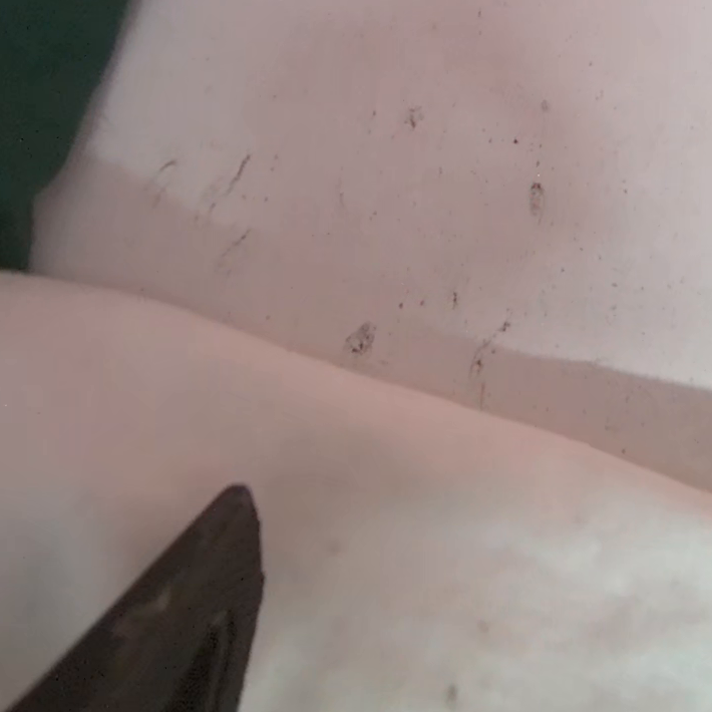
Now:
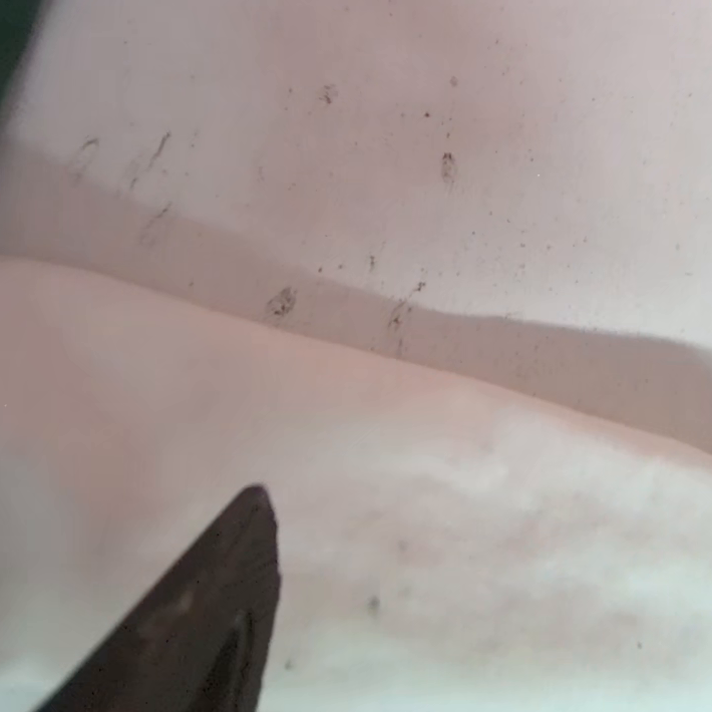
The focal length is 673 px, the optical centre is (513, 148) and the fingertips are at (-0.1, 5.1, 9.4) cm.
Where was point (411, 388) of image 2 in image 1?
[496, 442]
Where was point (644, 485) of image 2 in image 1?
out of view
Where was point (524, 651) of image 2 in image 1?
out of view
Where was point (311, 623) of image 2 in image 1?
[384, 711]
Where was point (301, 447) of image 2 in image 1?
[379, 506]
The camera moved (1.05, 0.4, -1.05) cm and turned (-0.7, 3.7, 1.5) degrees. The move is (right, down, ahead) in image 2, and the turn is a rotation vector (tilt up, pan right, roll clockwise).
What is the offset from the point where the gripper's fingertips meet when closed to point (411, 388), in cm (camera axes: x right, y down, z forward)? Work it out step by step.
Match in image 1: (496, 442)
Lens distortion: small
With the camera's turn undone = (496, 442) rotated by (0.7, -3.7, -1.5) degrees = (460, 434)
Shift in x = 460 - 411 = 49 px
Pixels from centre = 460 - 513 = -53 px
Depth = (focal length × move right - pixels from centre × move ahead) / shift = (673 × 1.05 - (-53) × (-1.05)) / 49 = (706.65 - 55.65) / 49 = 651 / 49 = 13.3 cm
Right of the camera ≈ -2.0 cm
Down from the camera ≈ 4.4 cm
From the fingertips = (right, down, depth) - fingertips = (-2.0, 4.4, 13.3) - (-0.1, 5.1, 9.4) = (-1.9, -0.7, 3.9) cm
Between the fingers? no
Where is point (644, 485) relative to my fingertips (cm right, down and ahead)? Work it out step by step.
Match in image 1: out of view, so can't triangulate
Depth by eye ≈ 14.4 cm
Right of the camera ≈ 2.8 cm
Down from the camera ≈ 6.8 cm
From the fingertips = (right, down, depth) - fingertips = (2.8, 6.8, 14.4) - (-0.1, 5.1, 9.4) = (2.9, 1.7, 5.0) cm
Between the fingers? no
